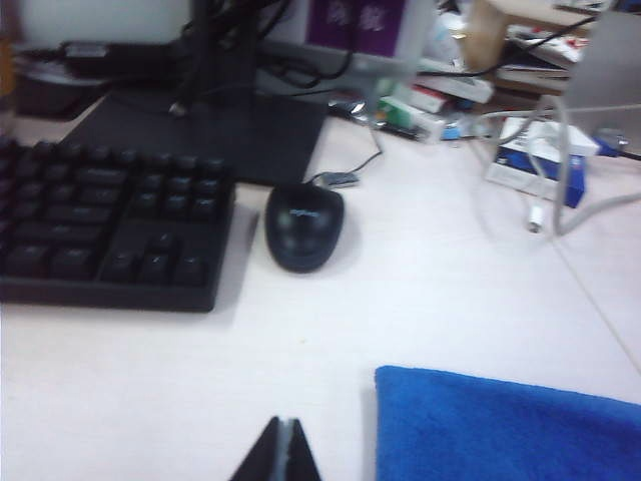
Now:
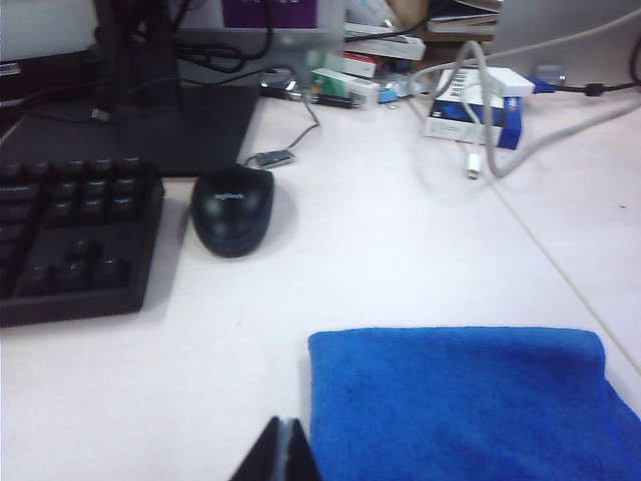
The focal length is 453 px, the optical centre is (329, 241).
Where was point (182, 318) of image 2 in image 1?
[249, 326]
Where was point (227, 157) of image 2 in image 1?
[295, 172]
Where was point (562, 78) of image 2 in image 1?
[622, 143]
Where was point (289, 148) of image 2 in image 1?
[354, 172]
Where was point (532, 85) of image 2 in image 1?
[596, 147]
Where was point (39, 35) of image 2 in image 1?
[128, 23]
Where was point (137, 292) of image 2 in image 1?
[212, 294]
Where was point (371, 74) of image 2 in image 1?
[435, 110]
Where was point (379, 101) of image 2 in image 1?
[441, 138]
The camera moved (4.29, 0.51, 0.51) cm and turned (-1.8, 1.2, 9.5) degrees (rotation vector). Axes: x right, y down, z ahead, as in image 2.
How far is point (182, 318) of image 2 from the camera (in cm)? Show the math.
In image 1: (249, 326)
Lens distortion: small
Corrected for the turn = (249, 326) rotated by (1.8, -1.2, -9.5) degrees = (254, 324)
Parallax in x = 254 − 182 = 72 px
Pixels from centre = 254 − 329 = -75 px
Depth = (focal length × move right − pixels from centre × move ahead) ÷ parallax = (453 × 4.29 − (-75) × 0.51) ÷ 72 = (1943.37 − (-38.25)) ÷ 72 = 1981.62 ÷ 72 = 27.5 cm
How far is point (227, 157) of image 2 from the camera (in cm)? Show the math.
In image 1: (295, 172)
Lens distortion: small
Corrected for the turn = (295, 172) rotated by (1.8, -1.2, -9.5) degrees = (273, 165)
Parallax in x = 273 − 227 = 46 px
Pixels from centre = 273 − 329 = -56 px
Depth = (focal length × move right − pixels from centre × move ahead) ÷ parallax = (453 × 4.29 − (-56) × 0.51) ÷ 46 = (1943.37 − (-28.56)) ÷ 46 = 1971.93 ÷ 46 = 42.9 cm
